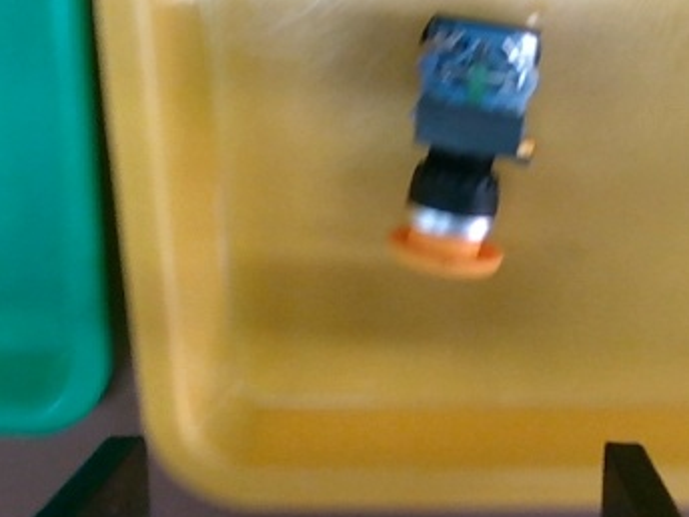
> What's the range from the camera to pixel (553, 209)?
26.4 centimetres, roughly.
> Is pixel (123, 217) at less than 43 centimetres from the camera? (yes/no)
yes
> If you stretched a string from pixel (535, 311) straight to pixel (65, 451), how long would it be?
My estimate is 18.8 centimetres.
